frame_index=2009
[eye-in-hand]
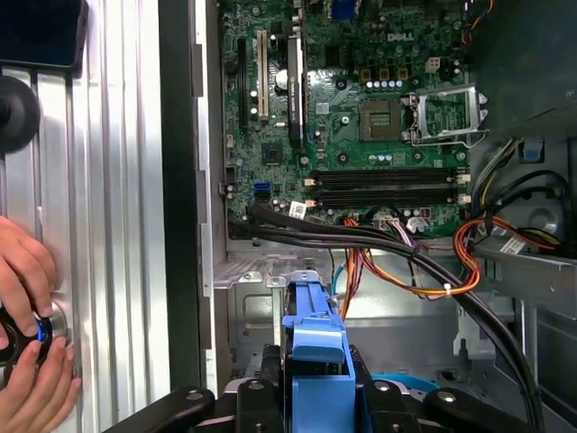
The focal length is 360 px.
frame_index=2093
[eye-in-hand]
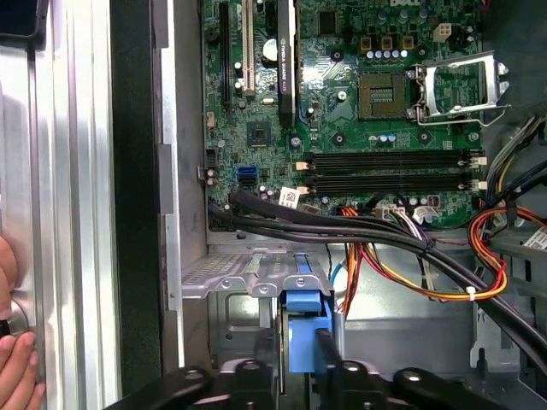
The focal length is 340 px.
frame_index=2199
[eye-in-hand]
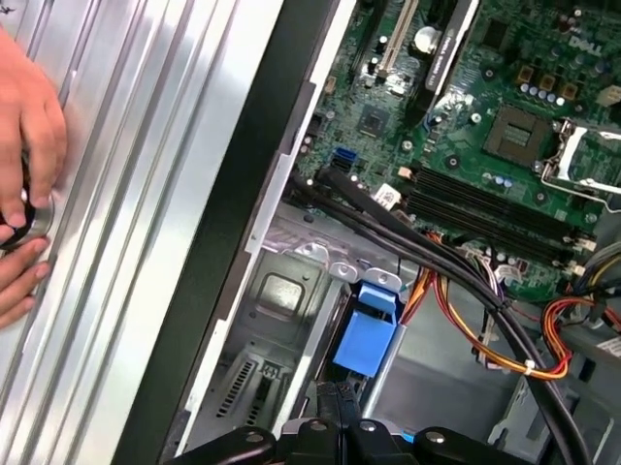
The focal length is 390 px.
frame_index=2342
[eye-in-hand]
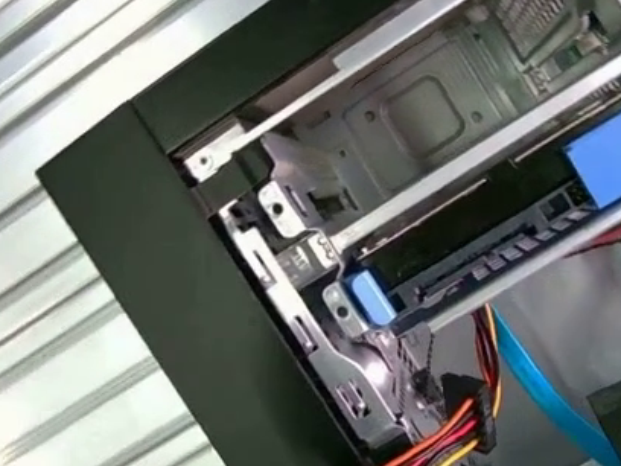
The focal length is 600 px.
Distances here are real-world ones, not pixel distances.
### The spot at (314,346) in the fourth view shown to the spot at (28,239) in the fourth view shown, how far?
0.260 m

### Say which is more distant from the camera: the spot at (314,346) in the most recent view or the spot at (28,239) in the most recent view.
the spot at (28,239) in the most recent view

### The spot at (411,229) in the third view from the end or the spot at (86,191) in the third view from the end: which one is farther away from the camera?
the spot at (86,191) in the third view from the end

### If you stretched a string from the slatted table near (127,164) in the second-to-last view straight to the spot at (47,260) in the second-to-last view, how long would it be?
0.114 m

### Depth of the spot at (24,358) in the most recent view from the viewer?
0.375 m

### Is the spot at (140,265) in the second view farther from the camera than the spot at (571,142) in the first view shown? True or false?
false

